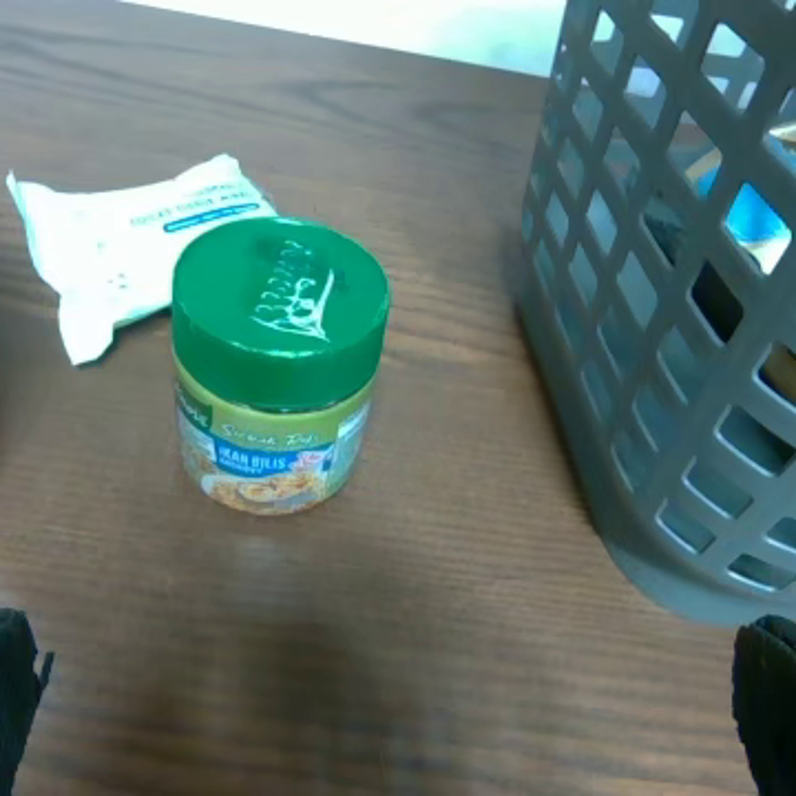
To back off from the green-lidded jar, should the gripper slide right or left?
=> right
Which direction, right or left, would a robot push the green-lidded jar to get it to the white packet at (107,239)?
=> left
